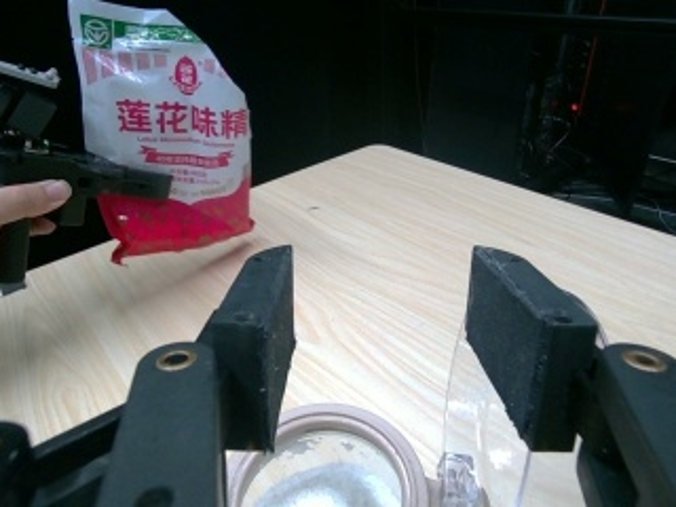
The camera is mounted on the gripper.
> depth check: the point at 396,448 beyond the point at 214,22?
no
> the depth at the point at 241,142, in cm?
Estimated at 40.0 centimetres.
> How far from the camera would you say the point at 590,153 is, in cm?
185.5 centimetres from the camera.
> Using depth, how far is the point at 396,448 from the point at 241,142, in cm?
It comes to 30.0 centimetres.
> Give me the depth of the point at 558,332. [cm]
Looks like 7.1 centimetres.
> Give the depth of the point at 121,58 relative to the camera. [cm]
It's about 32.2 centimetres away.
